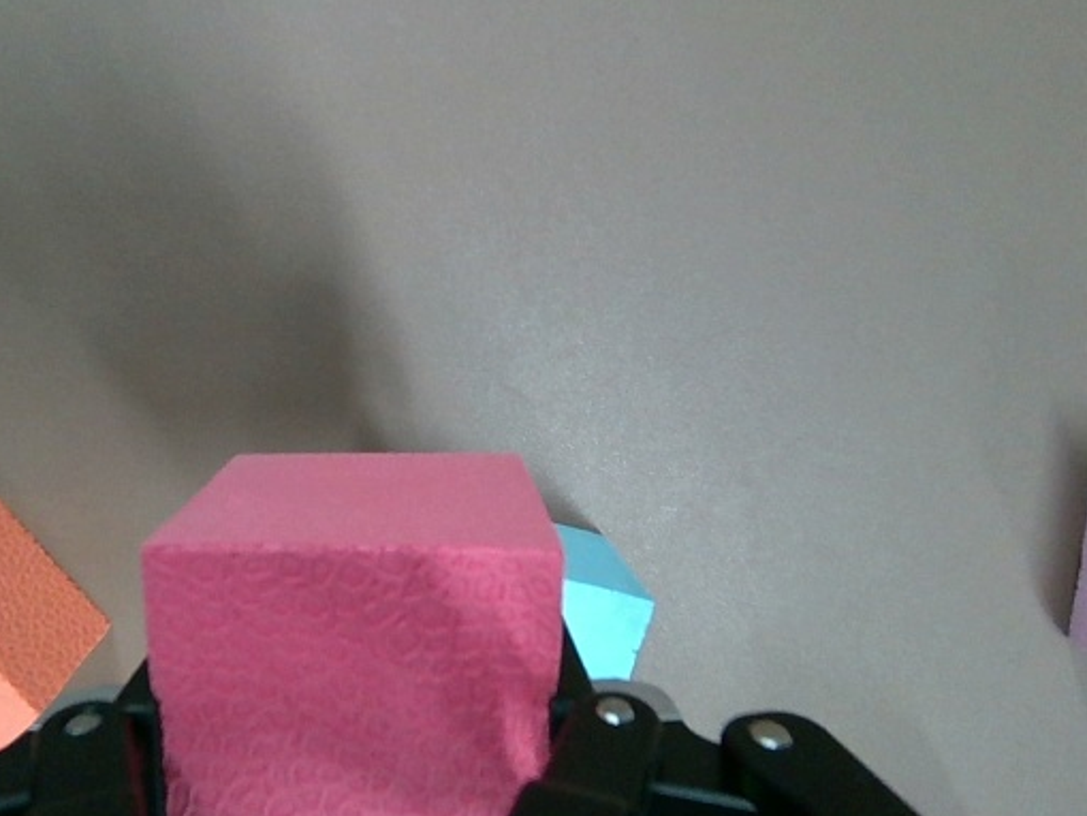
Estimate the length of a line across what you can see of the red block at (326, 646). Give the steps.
Actual span ≈ 5.7 cm
Endpoints: (150, 646), (560, 646)
Apparent span = 560 − 150 = 410 px
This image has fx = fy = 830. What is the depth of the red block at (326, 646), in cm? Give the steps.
Depth = focal length × actual span / apparent span = 830 × 5.7 / 410 = 11.5 cm
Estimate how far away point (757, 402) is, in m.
0.279
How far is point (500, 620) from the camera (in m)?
0.113
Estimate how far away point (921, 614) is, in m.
0.286
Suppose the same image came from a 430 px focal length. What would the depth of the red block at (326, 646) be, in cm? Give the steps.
Depth = focal length × actual span / apparent span = 430 × 5.7 / 410 = 6.0 cm
